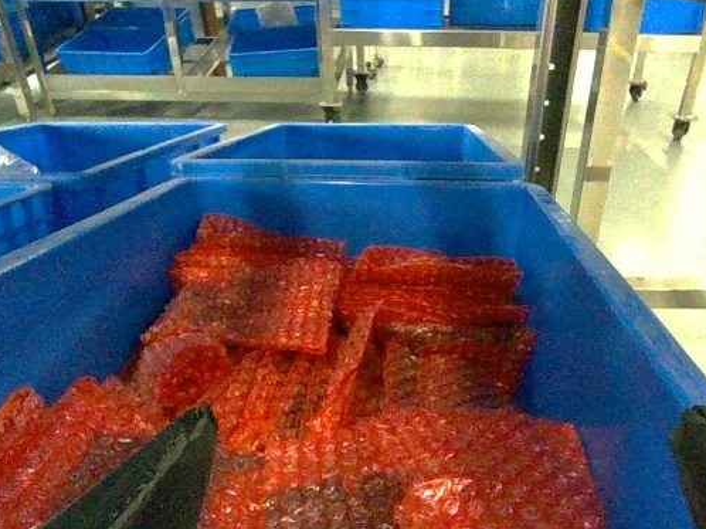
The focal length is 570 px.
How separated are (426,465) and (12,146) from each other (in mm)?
953

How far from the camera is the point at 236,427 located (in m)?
0.318

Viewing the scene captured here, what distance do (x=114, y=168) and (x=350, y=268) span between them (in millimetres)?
320

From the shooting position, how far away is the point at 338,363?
37.6 cm

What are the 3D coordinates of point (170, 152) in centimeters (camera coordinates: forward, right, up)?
(78.2, -24.2, 14.8)

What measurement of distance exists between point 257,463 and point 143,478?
0.221 meters

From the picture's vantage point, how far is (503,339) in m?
0.437

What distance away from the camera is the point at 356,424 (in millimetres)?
304

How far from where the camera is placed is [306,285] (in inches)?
17.92

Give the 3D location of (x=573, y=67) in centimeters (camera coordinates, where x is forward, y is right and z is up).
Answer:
(73.9, 28.8, 25.7)

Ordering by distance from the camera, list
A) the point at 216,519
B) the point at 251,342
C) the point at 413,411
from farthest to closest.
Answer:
1. the point at 251,342
2. the point at 413,411
3. the point at 216,519

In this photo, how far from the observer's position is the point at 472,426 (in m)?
0.293

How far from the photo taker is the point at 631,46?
70.8 cm

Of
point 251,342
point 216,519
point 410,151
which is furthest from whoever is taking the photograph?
point 410,151

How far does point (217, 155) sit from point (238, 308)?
11.58 inches

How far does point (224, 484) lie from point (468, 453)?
0.388ft

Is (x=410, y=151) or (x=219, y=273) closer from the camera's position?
(x=219, y=273)

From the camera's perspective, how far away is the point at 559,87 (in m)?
0.750

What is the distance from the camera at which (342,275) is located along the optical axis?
480mm

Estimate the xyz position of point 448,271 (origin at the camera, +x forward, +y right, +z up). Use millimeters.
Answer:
(458, 77, -6)

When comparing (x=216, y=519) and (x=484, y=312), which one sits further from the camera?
(x=484, y=312)

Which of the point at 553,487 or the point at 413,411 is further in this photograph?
the point at 413,411

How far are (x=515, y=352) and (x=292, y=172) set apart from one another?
0.273 meters
